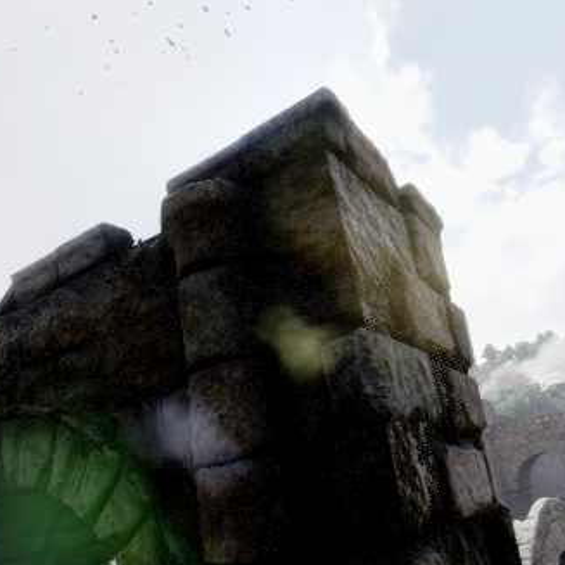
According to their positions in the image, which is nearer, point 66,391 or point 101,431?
point 101,431

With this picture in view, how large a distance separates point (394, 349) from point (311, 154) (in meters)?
1.36

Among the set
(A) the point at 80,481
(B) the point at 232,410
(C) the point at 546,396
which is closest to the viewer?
(B) the point at 232,410

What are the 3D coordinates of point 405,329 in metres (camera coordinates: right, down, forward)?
(0.85, 0.34, 3.89)

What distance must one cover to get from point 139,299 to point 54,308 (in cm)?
109

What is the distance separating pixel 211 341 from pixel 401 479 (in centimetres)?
142

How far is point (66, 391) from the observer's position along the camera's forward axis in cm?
462

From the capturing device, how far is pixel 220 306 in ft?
11.7

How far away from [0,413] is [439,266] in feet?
14.0

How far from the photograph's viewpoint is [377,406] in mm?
3029

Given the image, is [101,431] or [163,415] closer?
[163,415]

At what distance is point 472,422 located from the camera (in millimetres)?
4603

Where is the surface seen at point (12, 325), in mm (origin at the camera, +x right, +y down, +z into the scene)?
(-2621, 421, 5253)

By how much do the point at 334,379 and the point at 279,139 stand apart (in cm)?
165

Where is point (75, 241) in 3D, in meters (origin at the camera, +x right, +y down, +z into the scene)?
(-1.80, -0.34, 4.85)

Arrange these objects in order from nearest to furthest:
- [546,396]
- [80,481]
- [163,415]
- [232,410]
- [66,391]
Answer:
[232,410] < [163,415] < [80,481] < [66,391] < [546,396]

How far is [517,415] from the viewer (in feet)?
223

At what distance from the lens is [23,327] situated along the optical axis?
5141mm

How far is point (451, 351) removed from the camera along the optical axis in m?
4.72

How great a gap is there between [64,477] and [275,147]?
3111 millimetres

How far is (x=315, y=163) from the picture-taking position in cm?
373

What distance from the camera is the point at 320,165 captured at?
3703 millimetres

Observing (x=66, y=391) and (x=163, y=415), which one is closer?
(x=163, y=415)
